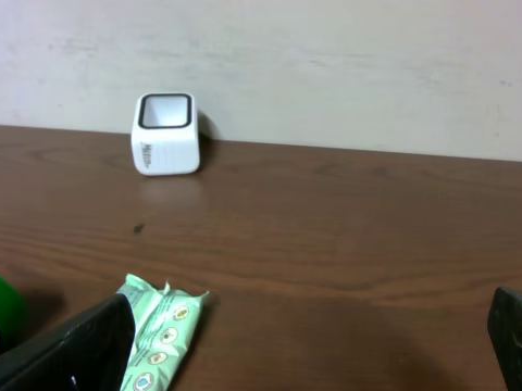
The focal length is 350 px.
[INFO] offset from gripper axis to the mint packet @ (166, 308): 11 centimetres left, then 12 centimetres down
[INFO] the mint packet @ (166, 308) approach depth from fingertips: 14 centimetres
